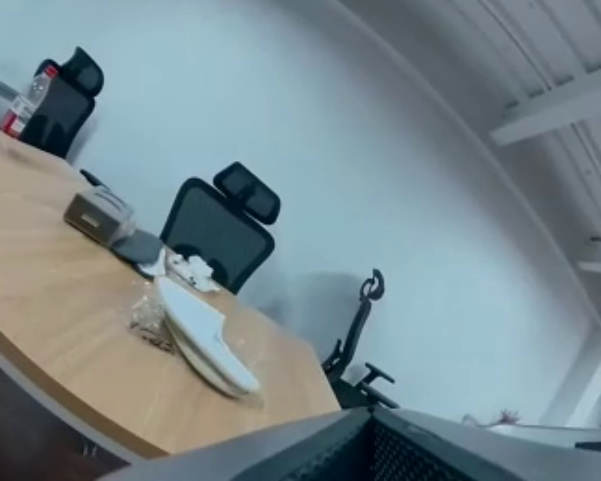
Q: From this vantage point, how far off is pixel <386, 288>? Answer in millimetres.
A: 1941
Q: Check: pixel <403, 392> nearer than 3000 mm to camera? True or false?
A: True
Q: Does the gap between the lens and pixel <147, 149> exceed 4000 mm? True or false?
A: False
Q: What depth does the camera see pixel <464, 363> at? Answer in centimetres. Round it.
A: 203
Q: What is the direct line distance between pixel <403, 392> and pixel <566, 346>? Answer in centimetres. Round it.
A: 230
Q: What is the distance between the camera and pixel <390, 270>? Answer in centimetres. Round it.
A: 194
